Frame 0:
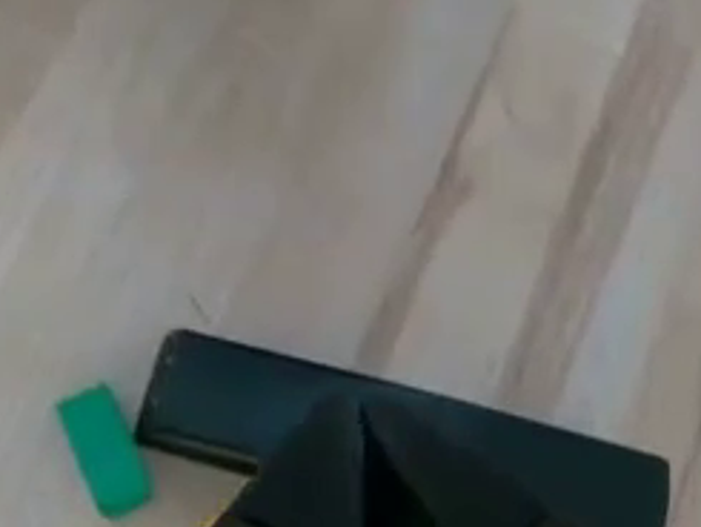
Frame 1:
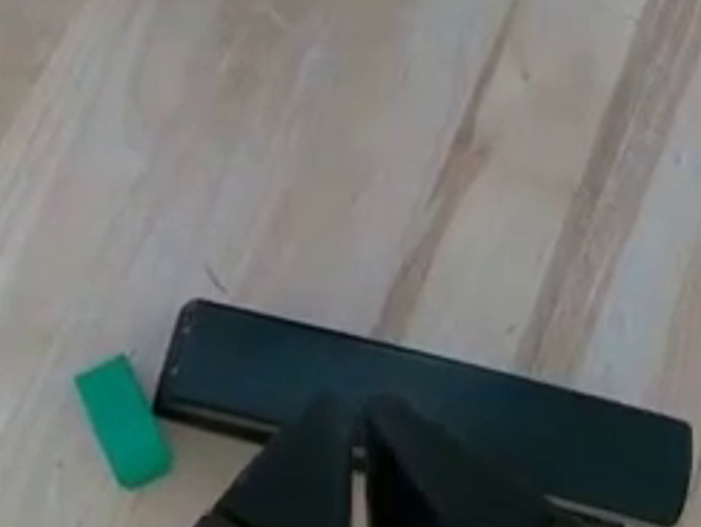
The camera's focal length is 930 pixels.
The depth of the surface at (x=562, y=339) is 32.4 centimeters.
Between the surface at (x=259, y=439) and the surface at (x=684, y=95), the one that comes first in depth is the surface at (x=259, y=439).
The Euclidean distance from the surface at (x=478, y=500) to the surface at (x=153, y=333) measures 23.0 centimeters.
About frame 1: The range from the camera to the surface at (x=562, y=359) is 32.2 centimeters.
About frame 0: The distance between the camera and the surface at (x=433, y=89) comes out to 34.6 centimeters.
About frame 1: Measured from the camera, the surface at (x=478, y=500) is 7.9 centimeters away.
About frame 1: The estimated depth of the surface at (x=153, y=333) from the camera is 29.6 centimeters.
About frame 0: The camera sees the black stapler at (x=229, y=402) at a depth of 26.0 centimeters.
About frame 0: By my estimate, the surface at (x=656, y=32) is 37.4 centimeters from the camera.
